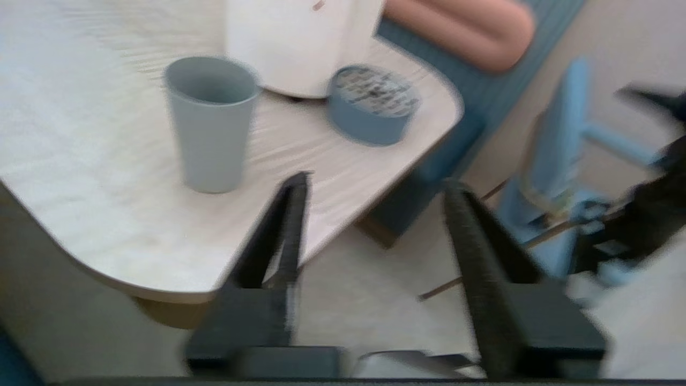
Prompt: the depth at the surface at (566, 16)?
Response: Its depth is about 1020 mm.

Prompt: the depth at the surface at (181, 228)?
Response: Its depth is about 335 mm.

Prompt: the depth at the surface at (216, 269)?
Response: Its depth is about 313 mm.

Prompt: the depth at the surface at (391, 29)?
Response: Its depth is about 1313 mm.

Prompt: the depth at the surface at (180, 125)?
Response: Its depth is about 301 mm.

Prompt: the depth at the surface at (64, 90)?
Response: Its depth is about 429 mm.

